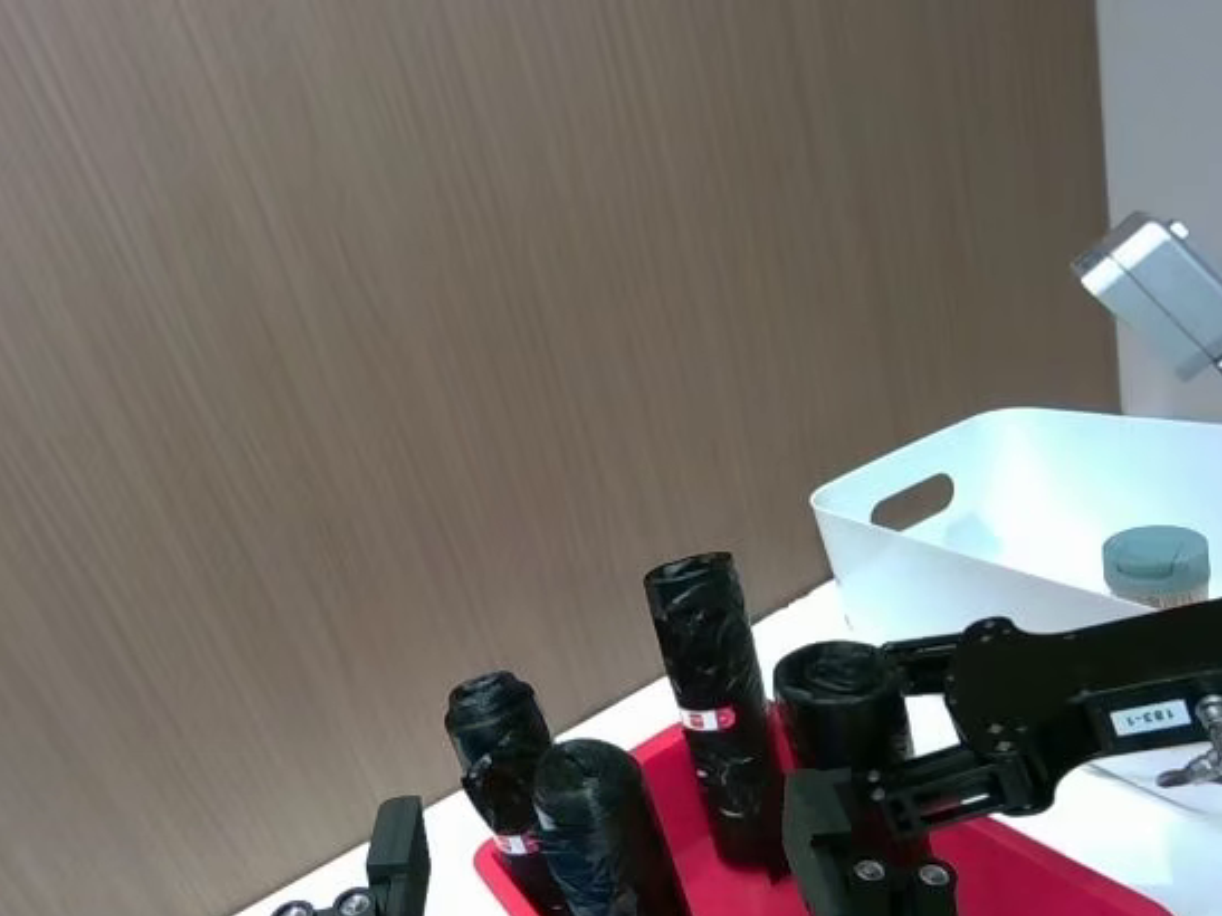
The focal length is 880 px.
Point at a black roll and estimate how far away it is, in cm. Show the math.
Location: (602, 838)
Opposite edges: (563, 892), (668, 855)
Size in pixels = √((668 − 563)² + (892 − 855)²) = 111 px
Physical size ≈ 4.0 cm
Distance = focal length × physical size ÷ size in pixels = 880 × 4.0 ÷ 111 = 31.7 cm
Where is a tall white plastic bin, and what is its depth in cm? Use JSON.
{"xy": [1048, 481], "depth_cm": 63.8}
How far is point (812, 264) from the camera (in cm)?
66.6
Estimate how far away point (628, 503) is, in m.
0.634
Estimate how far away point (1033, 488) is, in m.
0.648
